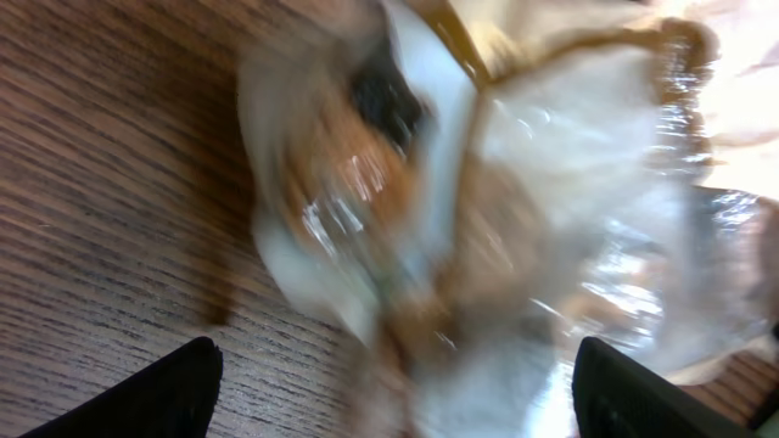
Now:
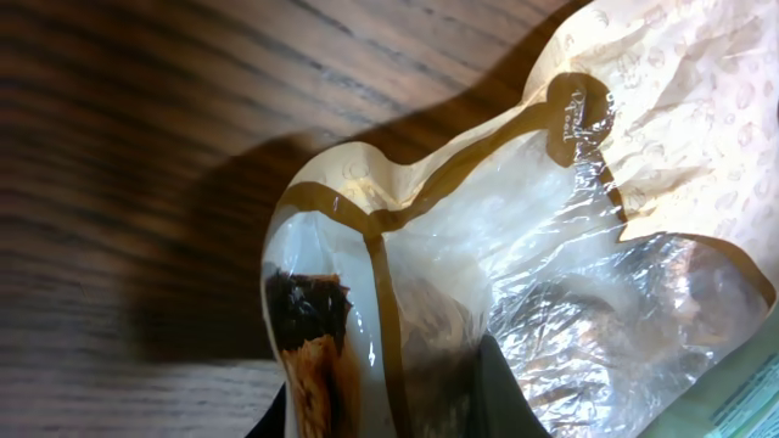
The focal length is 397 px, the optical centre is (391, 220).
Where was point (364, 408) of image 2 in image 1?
on the gripper
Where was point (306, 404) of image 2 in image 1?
on the gripper
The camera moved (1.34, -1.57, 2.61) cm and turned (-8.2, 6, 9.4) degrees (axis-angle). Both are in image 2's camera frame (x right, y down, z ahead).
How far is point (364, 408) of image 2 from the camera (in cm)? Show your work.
In image 1: it moves with the camera, so can't triangulate
Estimated depth ≈ 7.0 cm
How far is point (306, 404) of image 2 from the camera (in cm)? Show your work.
In image 1: it moves with the camera, so can't triangulate
Estimated depth ≈ 6.8 cm
